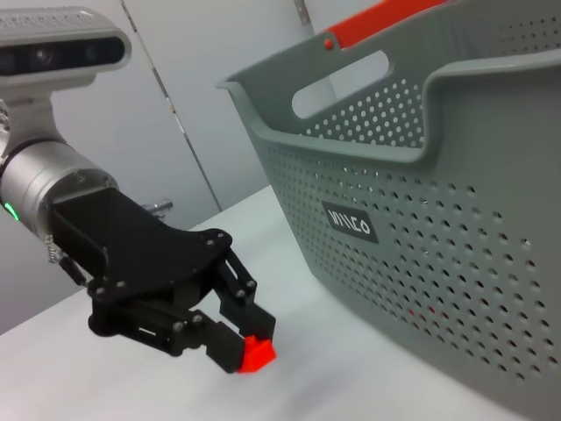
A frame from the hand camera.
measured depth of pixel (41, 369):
20.9in
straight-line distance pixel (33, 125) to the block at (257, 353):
7.9in
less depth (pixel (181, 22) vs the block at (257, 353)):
The block at (257, 353)
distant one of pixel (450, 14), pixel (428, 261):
Pixel (450, 14)
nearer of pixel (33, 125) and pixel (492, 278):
Pixel (492, 278)
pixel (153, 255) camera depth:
12.0in
